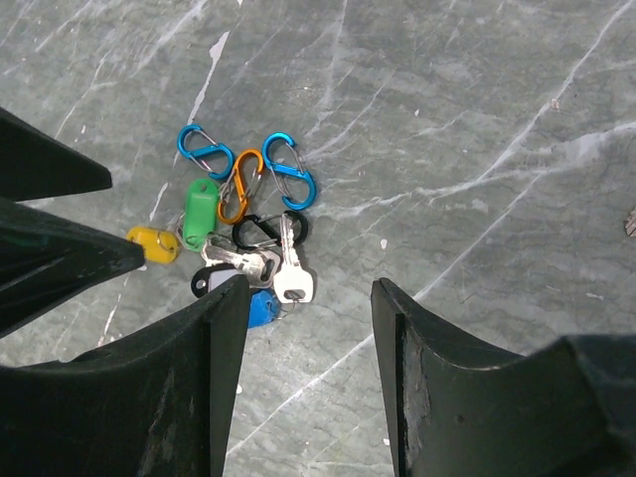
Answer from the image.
(1) With y pointing up, when moving the mouse from the silver key near column 292, row 282 to the green tag near column 202, row 199, is the vertical offset positive or negative?
Solution: positive
(2) Which way must the camera pan, left or right, for the green tag near column 202, row 199 to leave the frame without ever passing the middle?
Solution: right
(3) Which direction should the silver key near column 292, row 282 be nudged, left or right, to bring it sideways toward the yellow tag near column 160, row 243 in the picture?
Solution: left
(4) If an outpainting tool extended the scene outward past the silver key near column 292, row 282, away from the yellow tag near column 160, row 243, which border would grow, left or right?
Solution: right
(5) Which direction of camera yaw, right or left, would bring the green tag near column 202, row 199 closer to the middle of the image?
Solution: left
